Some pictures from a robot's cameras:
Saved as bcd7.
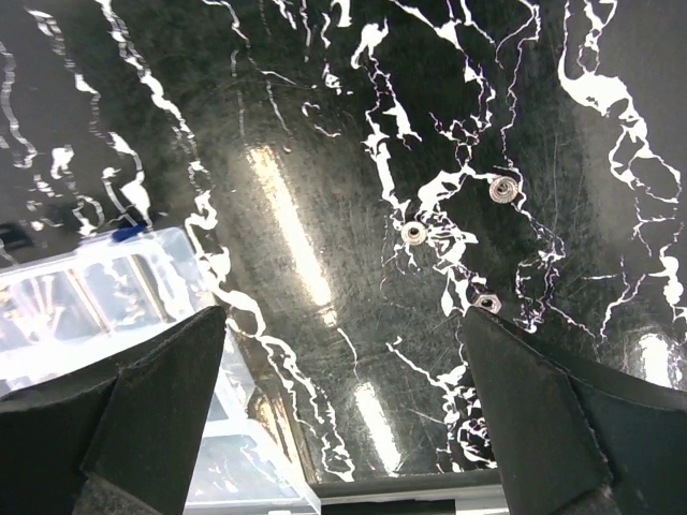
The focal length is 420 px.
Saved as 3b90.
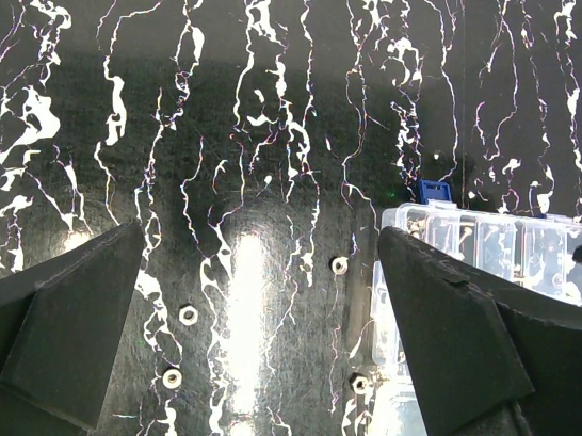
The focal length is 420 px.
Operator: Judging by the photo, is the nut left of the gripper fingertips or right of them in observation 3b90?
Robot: left
